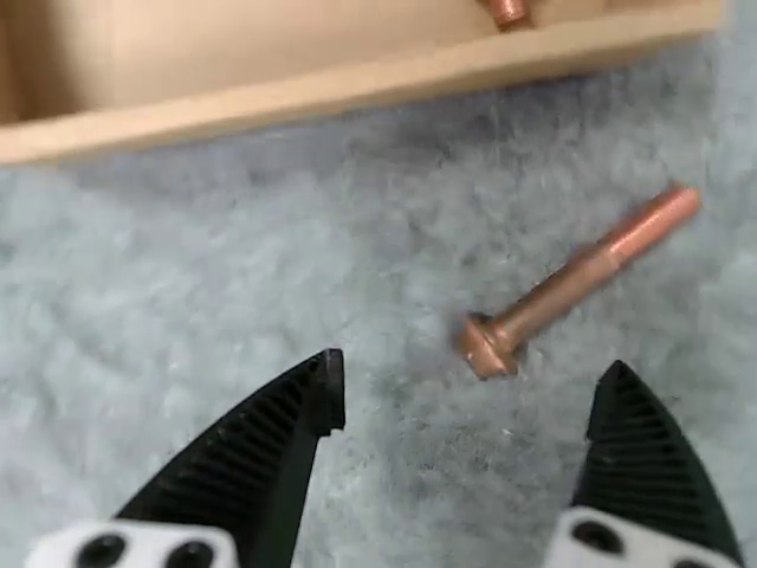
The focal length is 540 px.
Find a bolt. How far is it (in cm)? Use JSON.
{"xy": [569, 284], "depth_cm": 13.8}
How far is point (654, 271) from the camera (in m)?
0.144
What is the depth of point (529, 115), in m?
0.137
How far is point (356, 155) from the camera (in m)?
0.138
